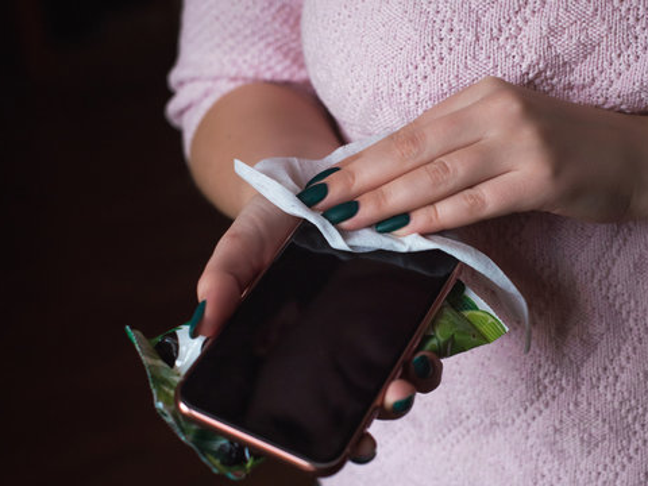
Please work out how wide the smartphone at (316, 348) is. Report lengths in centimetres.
7.6 cm.
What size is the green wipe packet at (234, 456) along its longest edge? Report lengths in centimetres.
15.5 cm.
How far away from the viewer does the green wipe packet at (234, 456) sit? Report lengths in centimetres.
46.1 cm.
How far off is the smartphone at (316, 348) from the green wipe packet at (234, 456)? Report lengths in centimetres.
5.7 cm.
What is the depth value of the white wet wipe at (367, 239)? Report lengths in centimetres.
50.5 cm.
